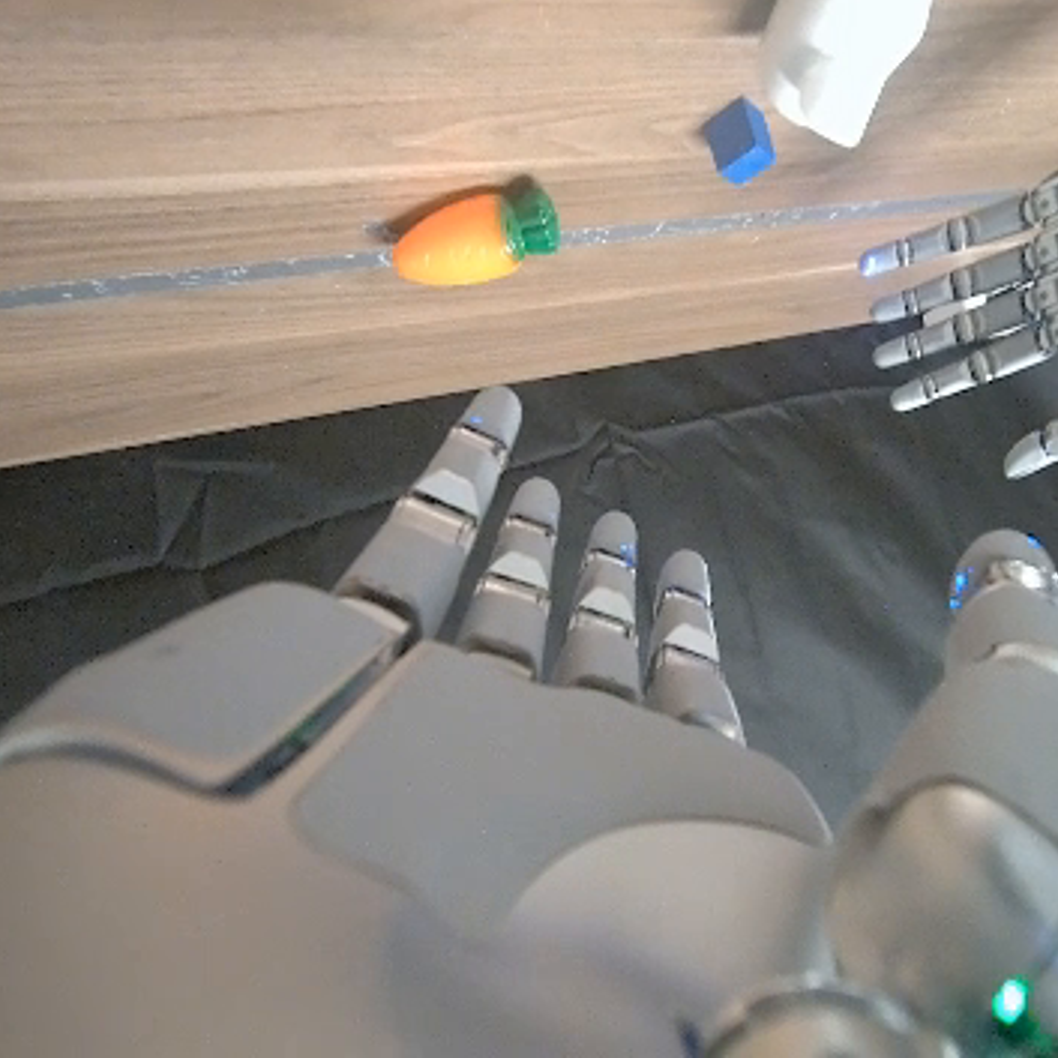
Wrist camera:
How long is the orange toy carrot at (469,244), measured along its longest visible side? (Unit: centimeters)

~9.0 cm

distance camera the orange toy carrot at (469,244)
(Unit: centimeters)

~35.0 cm

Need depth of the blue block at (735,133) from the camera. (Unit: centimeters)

~36.4 cm

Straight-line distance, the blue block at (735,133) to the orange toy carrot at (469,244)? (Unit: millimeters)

~156 mm

